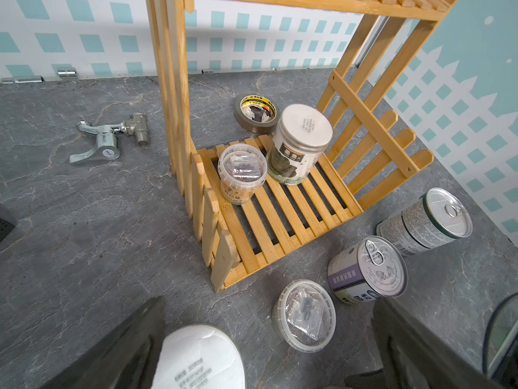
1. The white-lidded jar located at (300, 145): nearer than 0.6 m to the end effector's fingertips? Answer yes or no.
Yes
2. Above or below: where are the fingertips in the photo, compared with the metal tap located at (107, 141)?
Below
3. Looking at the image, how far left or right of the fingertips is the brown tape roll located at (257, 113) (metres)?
0.02 to the left
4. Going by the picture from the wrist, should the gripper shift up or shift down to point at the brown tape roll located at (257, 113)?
up
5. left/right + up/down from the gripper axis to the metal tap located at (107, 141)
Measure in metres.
0.24 to the left, 0.00 up
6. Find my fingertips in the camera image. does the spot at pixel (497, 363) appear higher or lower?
Lower
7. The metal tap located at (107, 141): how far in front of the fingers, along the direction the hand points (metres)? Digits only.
0.26
